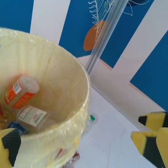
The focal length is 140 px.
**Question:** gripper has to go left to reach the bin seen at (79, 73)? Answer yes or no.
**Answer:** Yes

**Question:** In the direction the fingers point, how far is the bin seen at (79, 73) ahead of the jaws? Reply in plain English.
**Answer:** Close to 208 millimeters.

